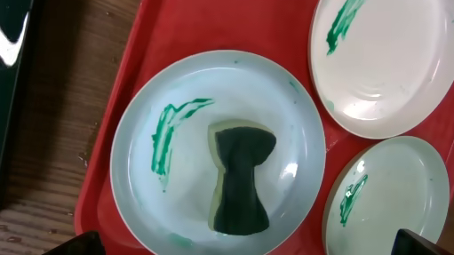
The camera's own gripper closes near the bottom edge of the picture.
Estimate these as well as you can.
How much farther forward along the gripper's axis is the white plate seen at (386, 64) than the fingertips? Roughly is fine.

The white plate seen at (386, 64): 24 cm.

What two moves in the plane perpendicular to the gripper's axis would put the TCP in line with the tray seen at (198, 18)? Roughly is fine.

The gripper should go 4 cm left and 6 cm up.

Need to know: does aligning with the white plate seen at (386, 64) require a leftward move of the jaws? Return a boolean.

False

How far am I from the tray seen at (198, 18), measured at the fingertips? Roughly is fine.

20 cm, roughly.

